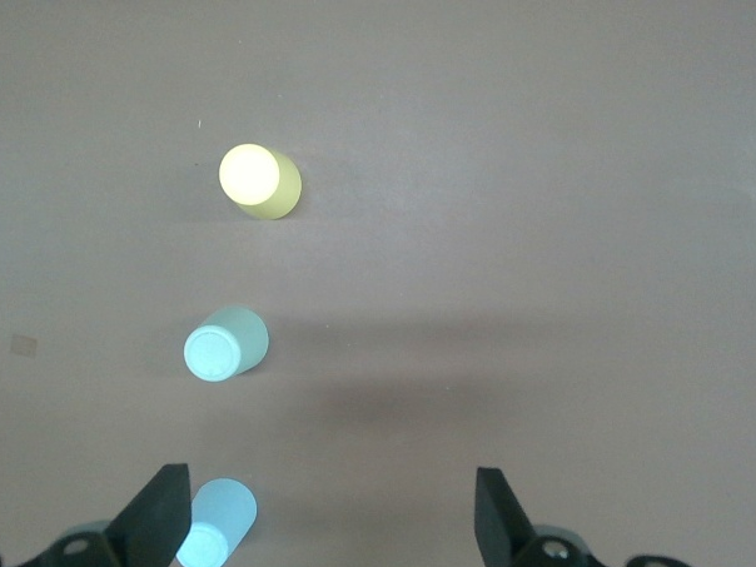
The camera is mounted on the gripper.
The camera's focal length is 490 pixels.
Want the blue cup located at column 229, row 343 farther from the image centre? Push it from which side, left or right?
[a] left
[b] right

b

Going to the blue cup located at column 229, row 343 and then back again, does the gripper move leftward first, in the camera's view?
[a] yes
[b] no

a

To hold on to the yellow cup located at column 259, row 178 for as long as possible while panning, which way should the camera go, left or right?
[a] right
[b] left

b

